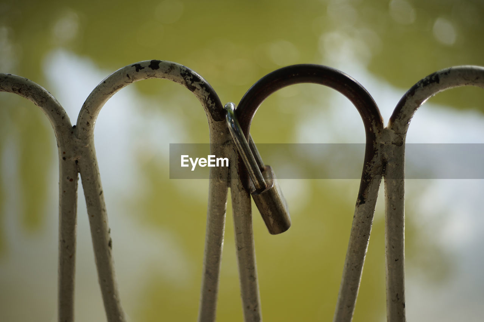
Q1. Estimate depth: the dark rusted metal loop at column 314, row 78. Measure in centimeters.
A1. Approximately 25.9 centimetres.

Q2. Depth of the metal padlock at column 260, row 179 from the viewer in centimeters?
A2. Approximately 26.8 centimetres.

Q3. Quick sanity check: the spot at column 378, row 171 more than 35 centimetres out from the camera? Reply YES or NO.
A3. NO.

